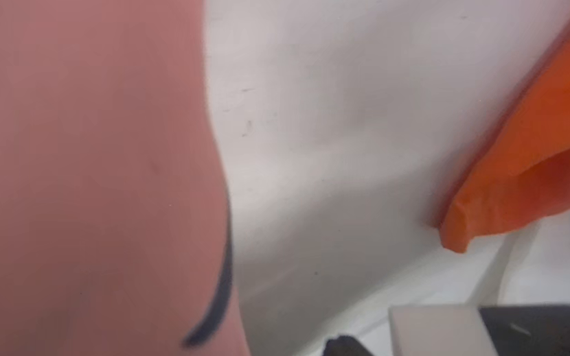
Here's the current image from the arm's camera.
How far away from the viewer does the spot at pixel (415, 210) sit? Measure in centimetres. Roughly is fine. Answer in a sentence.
From where the picture was taken, the spot at pixel (415, 210) is about 26 centimetres away.
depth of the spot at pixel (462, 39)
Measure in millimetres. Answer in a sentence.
The z-distance from the camera to the spot at pixel (462, 39) is 201 millimetres.
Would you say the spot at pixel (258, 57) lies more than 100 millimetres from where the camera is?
Yes.
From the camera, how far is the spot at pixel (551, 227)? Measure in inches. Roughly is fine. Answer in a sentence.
In this image, the depth of the spot at pixel (551, 227) is roughly 15 inches.
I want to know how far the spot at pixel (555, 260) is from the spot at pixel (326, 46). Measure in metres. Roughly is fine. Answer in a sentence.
The distance of the spot at pixel (555, 260) from the spot at pixel (326, 46) is about 0.30 metres.
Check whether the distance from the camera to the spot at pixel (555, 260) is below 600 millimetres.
Yes.
